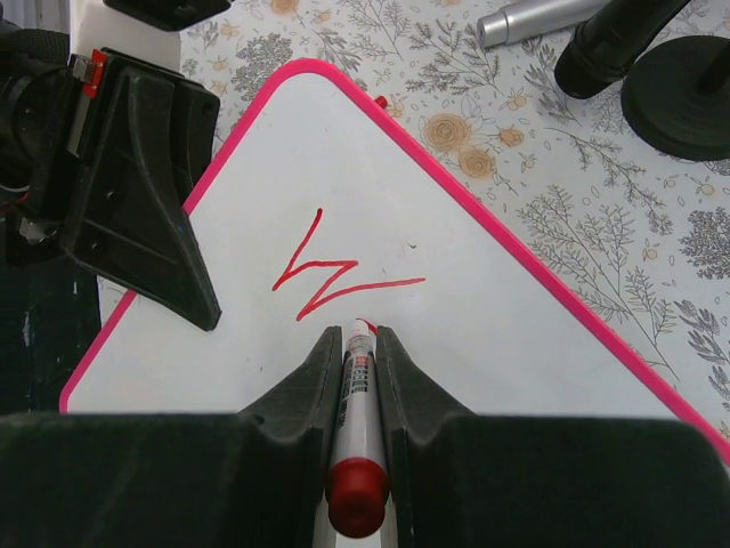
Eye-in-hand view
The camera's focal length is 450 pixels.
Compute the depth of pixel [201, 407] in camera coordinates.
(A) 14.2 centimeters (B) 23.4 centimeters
B
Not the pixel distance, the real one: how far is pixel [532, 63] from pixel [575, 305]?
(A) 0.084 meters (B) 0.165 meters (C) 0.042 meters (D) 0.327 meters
D
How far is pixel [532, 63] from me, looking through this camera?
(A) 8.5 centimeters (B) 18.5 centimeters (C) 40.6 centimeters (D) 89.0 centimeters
C
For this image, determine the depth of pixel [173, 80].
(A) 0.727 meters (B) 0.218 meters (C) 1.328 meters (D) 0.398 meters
B
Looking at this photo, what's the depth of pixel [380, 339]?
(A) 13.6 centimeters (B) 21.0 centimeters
A
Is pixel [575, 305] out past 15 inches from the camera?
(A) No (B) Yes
A
